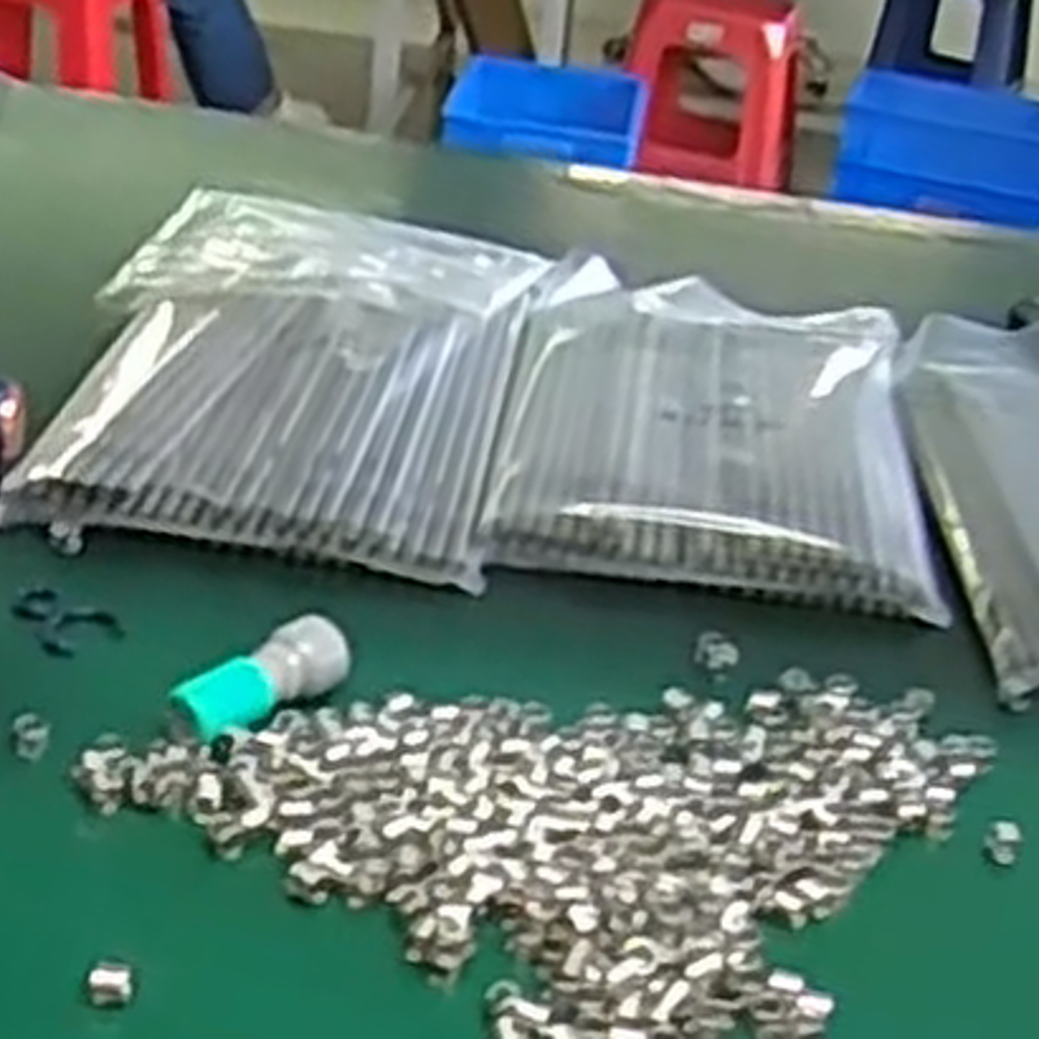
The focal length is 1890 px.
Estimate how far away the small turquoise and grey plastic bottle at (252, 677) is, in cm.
61.2
